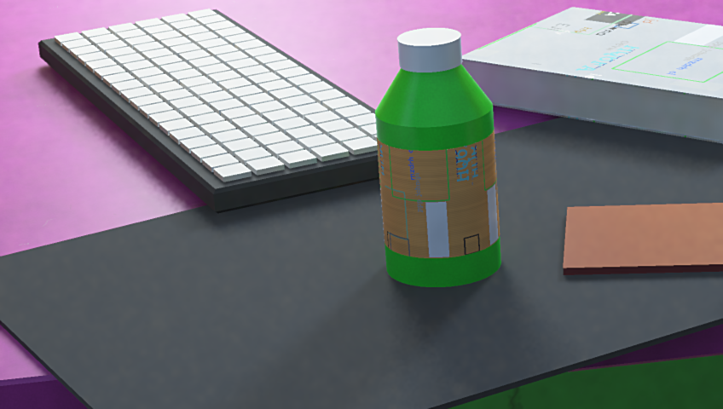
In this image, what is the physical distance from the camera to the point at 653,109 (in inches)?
47.36

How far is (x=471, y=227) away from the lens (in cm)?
100.7

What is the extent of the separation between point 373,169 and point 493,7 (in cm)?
36.6

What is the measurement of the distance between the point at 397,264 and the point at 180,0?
604mm

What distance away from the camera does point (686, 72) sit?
121.8 cm

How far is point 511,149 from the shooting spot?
1.195m

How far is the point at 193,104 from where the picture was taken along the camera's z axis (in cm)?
126.3

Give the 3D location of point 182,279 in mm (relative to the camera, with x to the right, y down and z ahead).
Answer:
(-88, 37, 1047)

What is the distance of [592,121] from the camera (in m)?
1.231

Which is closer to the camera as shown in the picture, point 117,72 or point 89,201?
point 89,201

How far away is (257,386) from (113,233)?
220mm

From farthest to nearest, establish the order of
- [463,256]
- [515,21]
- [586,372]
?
[586,372] > [515,21] > [463,256]

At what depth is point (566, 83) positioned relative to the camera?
1.236 meters

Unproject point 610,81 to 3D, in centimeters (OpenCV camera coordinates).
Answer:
(14.2, -7.0, 121.4)

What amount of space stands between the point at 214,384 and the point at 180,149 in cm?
29.0

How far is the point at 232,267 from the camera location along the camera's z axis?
1057 millimetres

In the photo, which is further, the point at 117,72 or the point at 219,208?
the point at 117,72
